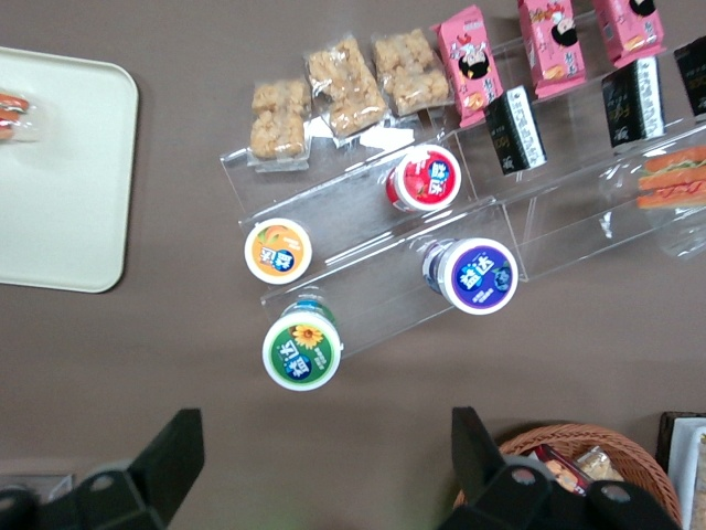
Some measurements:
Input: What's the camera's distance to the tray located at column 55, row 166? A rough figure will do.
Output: 49 centimeters
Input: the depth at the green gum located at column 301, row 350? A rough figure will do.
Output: 30 centimeters
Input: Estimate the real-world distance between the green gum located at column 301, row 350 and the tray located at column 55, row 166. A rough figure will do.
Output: 41 centimeters
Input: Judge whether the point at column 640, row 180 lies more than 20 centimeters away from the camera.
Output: yes
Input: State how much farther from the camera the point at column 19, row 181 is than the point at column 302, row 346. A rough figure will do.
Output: 20 centimeters
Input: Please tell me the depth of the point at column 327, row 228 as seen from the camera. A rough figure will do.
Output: 52 centimeters
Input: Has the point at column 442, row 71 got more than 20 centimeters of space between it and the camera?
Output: yes
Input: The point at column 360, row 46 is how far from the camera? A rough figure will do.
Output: 51 centimeters
